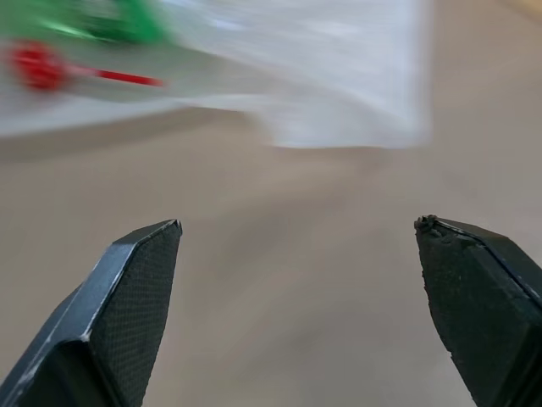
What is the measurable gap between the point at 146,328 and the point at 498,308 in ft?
0.235

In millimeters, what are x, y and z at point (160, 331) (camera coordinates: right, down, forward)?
(-26, 32, 82)

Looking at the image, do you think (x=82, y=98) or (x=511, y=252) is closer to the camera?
(x=511, y=252)

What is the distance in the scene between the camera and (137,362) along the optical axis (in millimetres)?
68

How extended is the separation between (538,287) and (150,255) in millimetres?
79

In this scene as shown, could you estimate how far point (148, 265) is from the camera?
0.077 m

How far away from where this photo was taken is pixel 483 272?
68 millimetres

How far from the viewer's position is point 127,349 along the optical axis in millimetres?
64

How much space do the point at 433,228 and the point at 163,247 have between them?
7.3 centimetres

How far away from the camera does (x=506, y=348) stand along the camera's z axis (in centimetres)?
6.1

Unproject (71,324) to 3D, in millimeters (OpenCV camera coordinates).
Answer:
(-34, 21, 57)

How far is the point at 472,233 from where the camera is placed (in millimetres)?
76

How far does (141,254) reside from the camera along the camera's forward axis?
7.4 centimetres

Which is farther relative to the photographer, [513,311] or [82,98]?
[82,98]

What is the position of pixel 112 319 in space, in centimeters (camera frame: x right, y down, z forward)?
(-2.8, 2.1, 6.0)

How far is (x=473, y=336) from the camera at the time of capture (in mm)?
70

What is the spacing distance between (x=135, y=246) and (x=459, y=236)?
0.244 feet

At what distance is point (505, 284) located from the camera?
6.3 centimetres

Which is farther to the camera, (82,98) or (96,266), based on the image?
(82,98)
